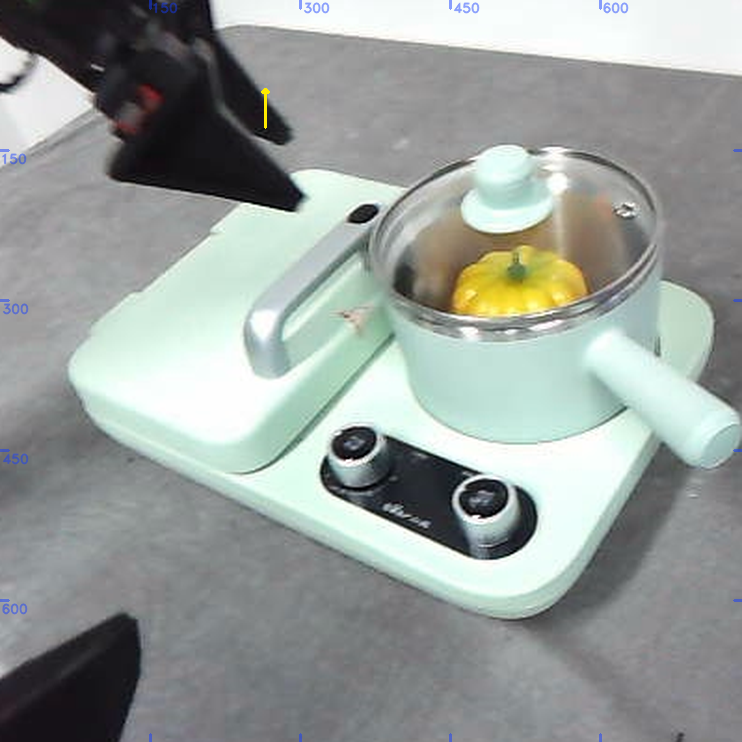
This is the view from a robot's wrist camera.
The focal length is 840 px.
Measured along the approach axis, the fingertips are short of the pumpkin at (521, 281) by 386 millimetres.
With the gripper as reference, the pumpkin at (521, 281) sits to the right.
